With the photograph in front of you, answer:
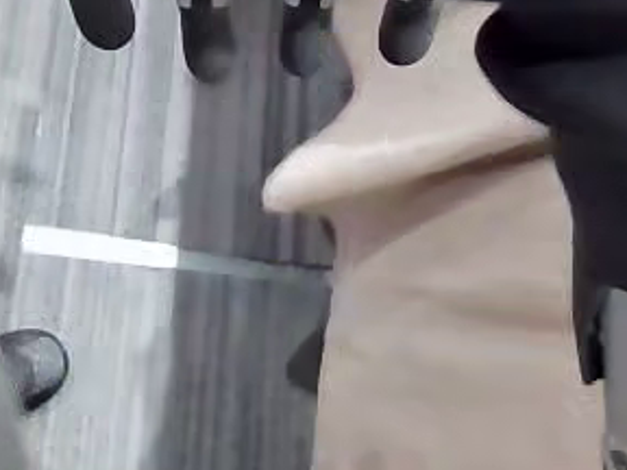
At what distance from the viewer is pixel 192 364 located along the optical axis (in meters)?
0.584

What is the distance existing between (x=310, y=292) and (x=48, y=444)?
246 mm

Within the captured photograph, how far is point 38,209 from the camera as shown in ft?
1.849

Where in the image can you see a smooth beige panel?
(471, 444)

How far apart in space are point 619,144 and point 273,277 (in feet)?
1.864

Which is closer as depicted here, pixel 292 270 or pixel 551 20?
pixel 551 20

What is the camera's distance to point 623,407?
0.080m

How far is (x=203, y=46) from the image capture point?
18.2 cm

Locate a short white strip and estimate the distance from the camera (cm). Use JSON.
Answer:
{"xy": [114, 244], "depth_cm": 58.1}

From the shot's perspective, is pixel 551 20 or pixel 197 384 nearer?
pixel 551 20

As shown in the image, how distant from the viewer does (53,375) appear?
0.548 m

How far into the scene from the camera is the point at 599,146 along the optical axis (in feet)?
0.199

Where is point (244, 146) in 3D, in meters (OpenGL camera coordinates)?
(-0.068, 0.087, -0.634)

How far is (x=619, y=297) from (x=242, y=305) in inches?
21.48

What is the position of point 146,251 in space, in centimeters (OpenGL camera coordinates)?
(-14.7, -1.3, -58.9)

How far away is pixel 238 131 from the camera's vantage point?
0.633 metres

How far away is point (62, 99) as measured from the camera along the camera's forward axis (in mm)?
582

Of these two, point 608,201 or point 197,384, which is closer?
point 608,201

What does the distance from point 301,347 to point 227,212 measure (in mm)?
143
